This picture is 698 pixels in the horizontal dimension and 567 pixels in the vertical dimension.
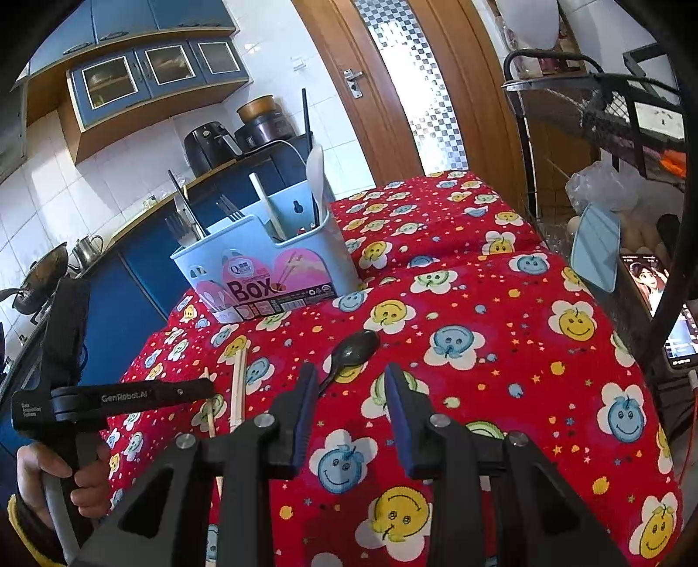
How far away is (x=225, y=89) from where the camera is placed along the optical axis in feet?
3.641

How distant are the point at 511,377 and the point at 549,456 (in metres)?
0.054

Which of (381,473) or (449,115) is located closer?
(381,473)

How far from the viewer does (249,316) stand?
0.293 metres

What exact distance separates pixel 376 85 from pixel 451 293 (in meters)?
1.383

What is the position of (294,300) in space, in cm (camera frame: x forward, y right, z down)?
(27.0, -5.6, -0.2)

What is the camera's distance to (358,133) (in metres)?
1.255

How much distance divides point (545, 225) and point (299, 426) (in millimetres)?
451

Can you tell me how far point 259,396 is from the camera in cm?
19.2

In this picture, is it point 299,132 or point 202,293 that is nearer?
point 202,293

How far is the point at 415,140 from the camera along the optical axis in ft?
3.905

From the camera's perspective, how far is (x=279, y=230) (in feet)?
0.882

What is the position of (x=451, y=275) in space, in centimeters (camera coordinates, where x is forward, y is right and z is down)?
(21.3, 8.5, -2.3)

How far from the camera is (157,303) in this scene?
690mm

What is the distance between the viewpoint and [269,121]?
1.170 metres

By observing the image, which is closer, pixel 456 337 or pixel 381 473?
pixel 381 473

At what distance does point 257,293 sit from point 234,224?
0.078 meters

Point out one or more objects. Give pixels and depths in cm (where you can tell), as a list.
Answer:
- dark spoon (349,353): 18.7 cm
- glazed door panel (419,83): 96.4 cm
- kitchen cabinets (153,74)
